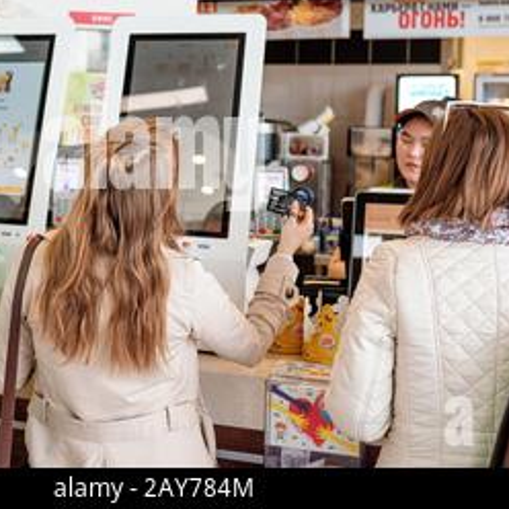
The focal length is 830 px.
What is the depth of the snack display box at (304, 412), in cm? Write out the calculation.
Endpoints: (309, 363), (309, 467)
Actual span ≈ 23.3 cm
Apparent span = 467 - 363 = 104 px
Depth = focal length · actual span / apparent span = 830 · 23.3 / 104 = 186.0 cm
